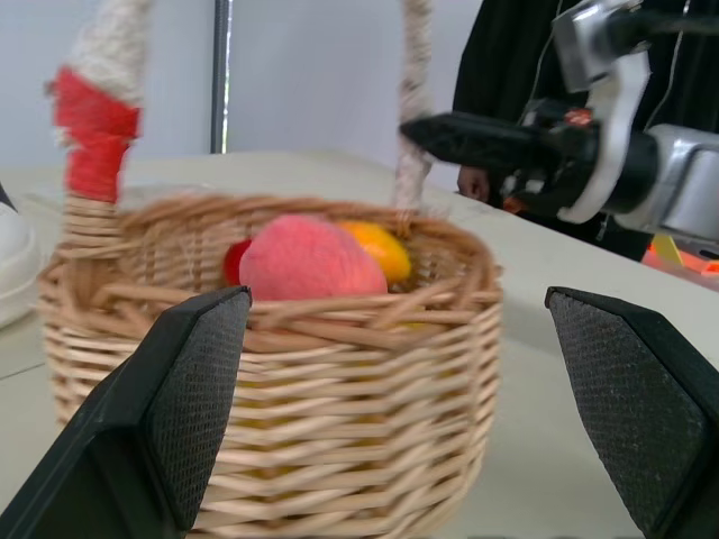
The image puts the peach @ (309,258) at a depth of 20.0 centimeters.
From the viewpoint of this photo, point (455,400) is 16.6 centimeters away.
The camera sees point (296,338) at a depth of 13.2 centimeters.
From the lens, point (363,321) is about 14.2 centimeters away.
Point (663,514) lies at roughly 6.3 centimeters from the camera.
